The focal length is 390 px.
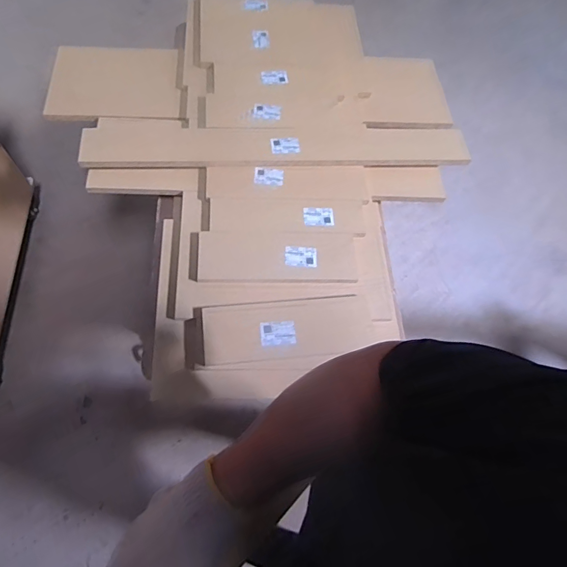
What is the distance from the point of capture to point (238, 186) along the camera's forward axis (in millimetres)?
769

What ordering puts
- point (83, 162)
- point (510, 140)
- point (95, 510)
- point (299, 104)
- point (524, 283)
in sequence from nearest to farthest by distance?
point (83, 162) → point (299, 104) → point (95, 510) → point (524, 283) → point (510, 140)

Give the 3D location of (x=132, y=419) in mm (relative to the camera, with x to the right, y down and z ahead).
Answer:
(-459, 409, 1181)

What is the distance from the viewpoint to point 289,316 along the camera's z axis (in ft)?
2.26

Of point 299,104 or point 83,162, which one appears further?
point 299,104

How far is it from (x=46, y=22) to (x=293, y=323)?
200.0 cm

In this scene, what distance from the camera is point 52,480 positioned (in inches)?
43.17

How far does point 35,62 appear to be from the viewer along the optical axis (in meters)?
1.67

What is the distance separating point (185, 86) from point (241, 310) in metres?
0.53

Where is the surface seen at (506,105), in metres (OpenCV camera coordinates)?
(0.989, -0.799, 1.802)

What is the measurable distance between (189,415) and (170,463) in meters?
0.14

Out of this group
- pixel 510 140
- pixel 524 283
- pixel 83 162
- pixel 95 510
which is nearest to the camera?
pixel 83 162

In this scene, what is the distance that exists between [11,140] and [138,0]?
0.96 metres

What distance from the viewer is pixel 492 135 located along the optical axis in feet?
5.71

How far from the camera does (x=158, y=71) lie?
86.2 centimetres

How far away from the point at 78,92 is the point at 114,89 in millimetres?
77

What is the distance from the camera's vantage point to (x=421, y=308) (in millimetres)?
1443

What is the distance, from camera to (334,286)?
730 mm

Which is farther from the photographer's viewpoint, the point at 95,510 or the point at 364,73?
the point at 95,510

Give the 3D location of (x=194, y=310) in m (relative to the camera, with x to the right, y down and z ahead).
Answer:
(-0.158, 0.047, 0.685)

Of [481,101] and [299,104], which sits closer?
[299,104]

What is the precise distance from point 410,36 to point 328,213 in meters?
1.61

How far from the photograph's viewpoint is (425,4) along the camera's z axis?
1887 millimetres
